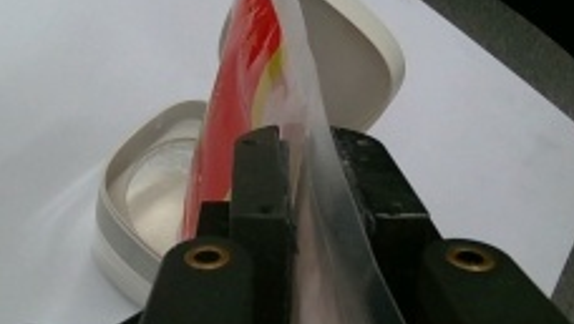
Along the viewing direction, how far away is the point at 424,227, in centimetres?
8.5 centimetres
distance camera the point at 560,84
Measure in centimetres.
144.8 centimetres
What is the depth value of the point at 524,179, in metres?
0.431 metres
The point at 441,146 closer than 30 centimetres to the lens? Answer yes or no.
No
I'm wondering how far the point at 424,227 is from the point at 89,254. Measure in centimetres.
25.7 centimetres
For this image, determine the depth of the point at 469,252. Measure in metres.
0.077 metres
